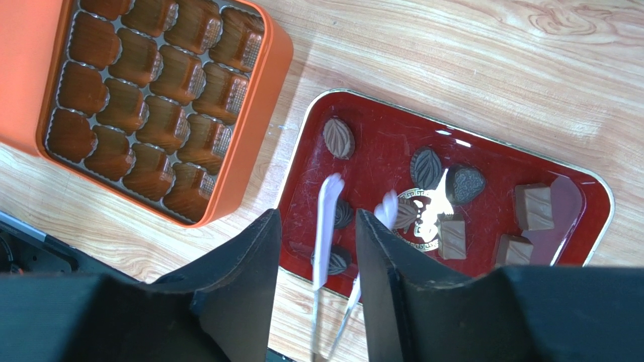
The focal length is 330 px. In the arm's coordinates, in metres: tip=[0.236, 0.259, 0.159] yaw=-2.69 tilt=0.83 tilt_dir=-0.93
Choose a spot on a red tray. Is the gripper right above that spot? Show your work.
Red tray: pixel (392, 129)
Going straight down, the gripper lands at: (351, 187)
Offset right in the picture ≈ 0.035 m
Offset up in the picture ≈ 0.050 m
Picture right, in the arm's axes = (cos(yaw), sin(yaw)) = (cos(-2.69), sin(-2.69)) = (-0.900, -0.436)
Picture up, in the arm's axes = (-sin(yaw), cos(yaw)) = (0.436, -0.900)
Move = offset right × picture right + offset up × picture up = 0.035 × (-0.900, -0.436) + 0.050 × (0.436, -0.900) = (-0.010, -0.060) m
Goal = tip + move = (0.236, 0.259) + (-0.010, -0.060) = (0.226, 0.199) m
Length of the move = √((-0.010)² + (-0.060)²) = 0.061 m
Lined up (within 0.02 m)? 0.061 ≥ 0.02, so no
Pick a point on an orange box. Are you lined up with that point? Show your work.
Orange box: pixel (106, 79)
Going straight down, the gripper lands at: (351, 187)
Offset right in the picture ≈ -0.205 m
Offset up in the picture ≈ 0.095 m
Picture right, in the arm's axes = (cos(yaw), sin(yaw)) = (cos(-2.69), sin(-2.69)) = (-0.900, -0.436)
Picture up, in the arm's axes = (-sin(yaw), cos(yaw)) = (0.436, -0.900)
Move = offset right × picture right + offset up × picture up = -0.205 × (-0.900, -0.436) + 0.095 × (0.436, -0.900) = (0.226, 0.004) m
Goal = tip + move = (0.236, 0.259) + (0.226, 0.004) = (0.462, 0.263) m
Length of the move = √(0.226² + 0.004²) = 0.226 m
Lined up (within 0.02 m)? 0.226 ≥ 0.02, so no
